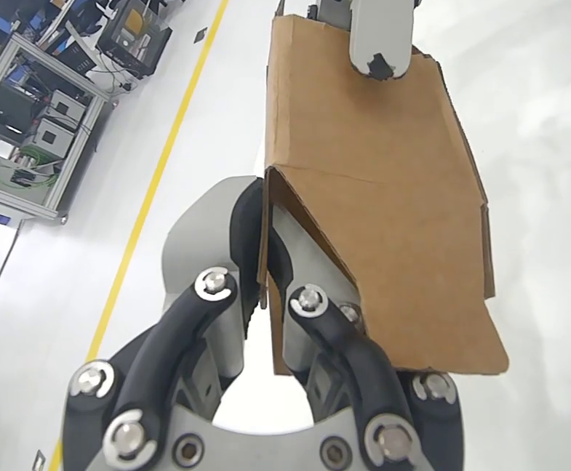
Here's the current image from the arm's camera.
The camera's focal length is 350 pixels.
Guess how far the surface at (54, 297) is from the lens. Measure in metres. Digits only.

2.321

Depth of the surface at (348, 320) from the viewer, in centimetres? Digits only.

8.6

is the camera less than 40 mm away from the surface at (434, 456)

no

